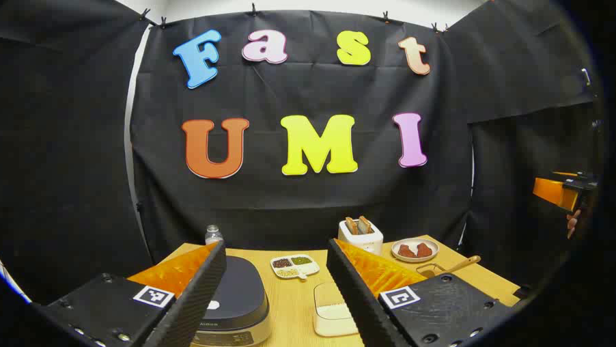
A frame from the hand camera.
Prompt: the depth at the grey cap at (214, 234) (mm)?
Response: 633 millimetres.

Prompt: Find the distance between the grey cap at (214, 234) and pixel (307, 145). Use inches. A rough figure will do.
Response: 22 inches.

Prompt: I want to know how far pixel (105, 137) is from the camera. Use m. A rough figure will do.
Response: 0.61 metres.

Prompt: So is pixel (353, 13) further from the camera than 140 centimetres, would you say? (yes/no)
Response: No.

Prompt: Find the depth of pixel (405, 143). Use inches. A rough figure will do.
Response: 36 inches.

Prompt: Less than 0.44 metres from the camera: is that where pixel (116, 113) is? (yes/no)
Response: No.

